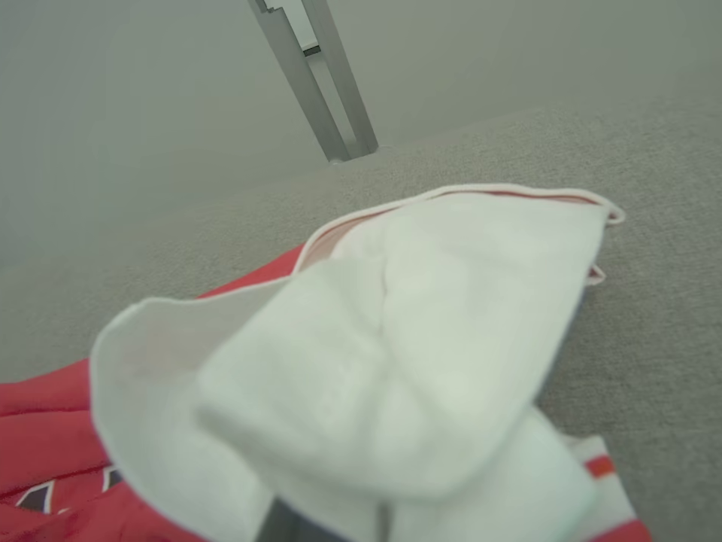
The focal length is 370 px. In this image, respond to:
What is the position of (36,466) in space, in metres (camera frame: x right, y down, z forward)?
(-0.137, 0.083, 0.161)

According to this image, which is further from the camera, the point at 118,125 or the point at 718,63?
the point at 118,125

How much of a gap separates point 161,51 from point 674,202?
0.655 meters

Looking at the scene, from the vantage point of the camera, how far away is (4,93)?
0.617 m

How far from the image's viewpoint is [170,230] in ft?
1.156

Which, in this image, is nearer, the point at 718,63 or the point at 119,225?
the point at 718,63

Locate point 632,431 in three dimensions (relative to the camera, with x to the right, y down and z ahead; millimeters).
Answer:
(86, 51, 110)

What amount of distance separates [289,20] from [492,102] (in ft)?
1.029

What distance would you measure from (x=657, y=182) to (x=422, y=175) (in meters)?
0.138

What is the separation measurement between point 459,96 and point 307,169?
28.4 centimetres

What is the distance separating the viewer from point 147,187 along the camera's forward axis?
0.728 meters

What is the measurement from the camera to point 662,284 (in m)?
0.138

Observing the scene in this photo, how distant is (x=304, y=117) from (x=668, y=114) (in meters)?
0.505

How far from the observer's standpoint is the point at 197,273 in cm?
26.8

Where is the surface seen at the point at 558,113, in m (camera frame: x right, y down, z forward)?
(0.146, -0.117, 0.263)

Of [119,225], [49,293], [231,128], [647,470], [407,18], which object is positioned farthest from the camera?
[119,225]

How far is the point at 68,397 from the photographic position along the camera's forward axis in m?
0.175

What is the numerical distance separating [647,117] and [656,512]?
0.754 ft

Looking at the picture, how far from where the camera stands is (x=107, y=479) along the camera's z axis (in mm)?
153

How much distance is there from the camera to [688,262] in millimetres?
140

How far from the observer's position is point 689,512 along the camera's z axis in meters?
0.093

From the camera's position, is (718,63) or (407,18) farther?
(407,18)

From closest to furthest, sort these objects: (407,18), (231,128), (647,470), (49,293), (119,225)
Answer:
(647,470) < (49,293) < (407,18) < (231,128) < (119,225)
